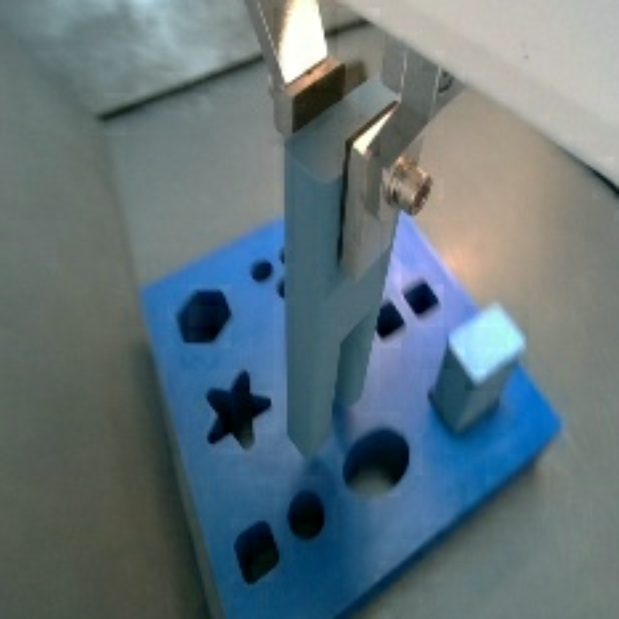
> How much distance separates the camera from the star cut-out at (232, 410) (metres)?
Approx. 0.304 meters.
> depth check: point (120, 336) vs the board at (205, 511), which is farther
Point (120, 336).
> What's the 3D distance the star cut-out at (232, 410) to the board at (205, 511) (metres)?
Approx. 0.062 meters.
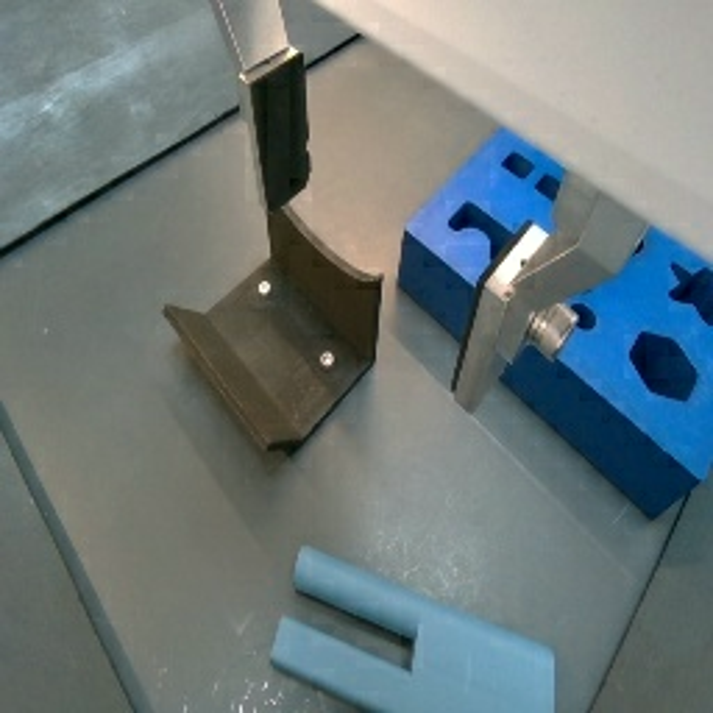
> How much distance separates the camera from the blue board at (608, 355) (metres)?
Approx. 0.290 meters.
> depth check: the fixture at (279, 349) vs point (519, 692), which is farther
The fixture at (279, 349).
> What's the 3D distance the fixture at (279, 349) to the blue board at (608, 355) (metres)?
Approx. 0.234 meters.
